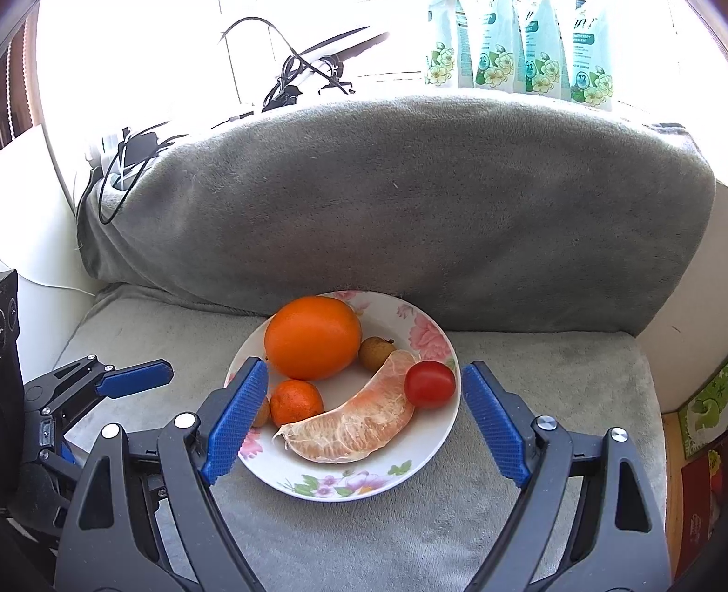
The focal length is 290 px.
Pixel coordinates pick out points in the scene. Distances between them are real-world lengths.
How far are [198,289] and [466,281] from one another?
28.6 cm

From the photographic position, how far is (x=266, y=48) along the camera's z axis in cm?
66.6

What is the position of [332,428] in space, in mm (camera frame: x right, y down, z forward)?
(-20, 85, 169)

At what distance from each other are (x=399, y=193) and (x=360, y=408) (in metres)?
0.14

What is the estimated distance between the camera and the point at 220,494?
162 millimetres

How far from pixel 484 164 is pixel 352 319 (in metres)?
0.14

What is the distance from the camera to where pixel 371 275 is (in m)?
0.23

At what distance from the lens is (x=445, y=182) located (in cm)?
16.0

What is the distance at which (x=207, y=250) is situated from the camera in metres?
0.23

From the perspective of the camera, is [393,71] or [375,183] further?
[393,71]

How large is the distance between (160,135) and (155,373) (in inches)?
14.31

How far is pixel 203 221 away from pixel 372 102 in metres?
0.16

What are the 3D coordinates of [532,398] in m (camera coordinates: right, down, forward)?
(0.132, 0.081, 0.187)

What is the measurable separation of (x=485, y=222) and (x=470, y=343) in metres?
0.11

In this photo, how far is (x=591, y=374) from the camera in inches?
7.20

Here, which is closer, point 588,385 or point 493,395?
point 493,395

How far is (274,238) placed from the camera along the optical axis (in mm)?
217

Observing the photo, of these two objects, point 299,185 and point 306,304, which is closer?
point 299,185

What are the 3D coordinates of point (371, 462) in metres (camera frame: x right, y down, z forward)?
(0.005, 0.107, 0.162)

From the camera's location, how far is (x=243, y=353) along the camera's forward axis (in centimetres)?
22.9

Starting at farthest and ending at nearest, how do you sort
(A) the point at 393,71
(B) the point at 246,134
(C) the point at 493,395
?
(A) the point at 393,71 → (B) the point at 246,134 → (C) the point at 493,395

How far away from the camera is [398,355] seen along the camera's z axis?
20.8 cm

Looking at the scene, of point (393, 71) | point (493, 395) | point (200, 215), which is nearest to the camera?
point (493, 395)
